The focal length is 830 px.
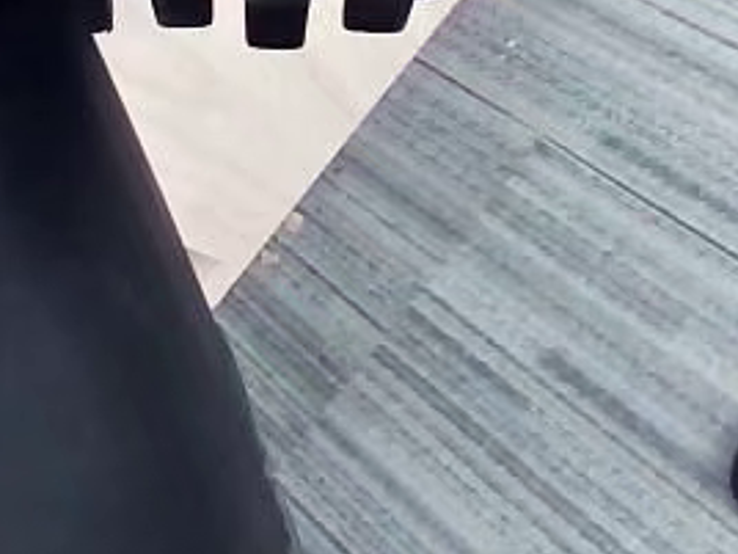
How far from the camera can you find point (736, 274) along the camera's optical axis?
0.57m

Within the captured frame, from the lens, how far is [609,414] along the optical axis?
585 millimetres

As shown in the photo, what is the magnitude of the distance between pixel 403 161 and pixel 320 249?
91 mm

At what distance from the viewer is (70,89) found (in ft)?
0.20

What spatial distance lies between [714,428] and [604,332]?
0.263 ft

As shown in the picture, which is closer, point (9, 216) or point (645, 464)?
point (9, 216)

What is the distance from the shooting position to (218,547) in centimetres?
8.7

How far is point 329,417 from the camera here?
0.63 meters

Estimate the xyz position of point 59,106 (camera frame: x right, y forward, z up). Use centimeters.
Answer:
(-2.3, 5.9, 1.3)

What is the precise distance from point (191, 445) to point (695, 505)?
54.8 centimetres

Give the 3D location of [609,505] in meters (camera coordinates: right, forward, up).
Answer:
(0.145, 0.582, -0.137)

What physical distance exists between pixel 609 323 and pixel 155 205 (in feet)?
1.78

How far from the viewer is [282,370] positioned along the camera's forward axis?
0.64 metres

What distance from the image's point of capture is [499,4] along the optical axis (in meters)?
0.62

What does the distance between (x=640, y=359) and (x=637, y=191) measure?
109mm

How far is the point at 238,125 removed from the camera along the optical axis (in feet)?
1.75

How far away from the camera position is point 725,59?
0.58m

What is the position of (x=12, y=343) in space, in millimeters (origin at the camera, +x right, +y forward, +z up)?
(-27, 61, -5)

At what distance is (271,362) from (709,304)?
297 millimetres

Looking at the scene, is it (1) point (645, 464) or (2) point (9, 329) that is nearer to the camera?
(2) point (9, 329)
